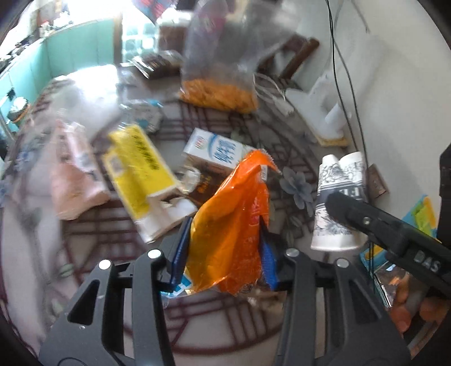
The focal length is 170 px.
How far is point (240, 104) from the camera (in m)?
0.325
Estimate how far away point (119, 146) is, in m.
0.178
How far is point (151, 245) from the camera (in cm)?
17.8
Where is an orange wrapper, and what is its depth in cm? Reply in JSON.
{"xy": [223, 254], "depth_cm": 9.3}
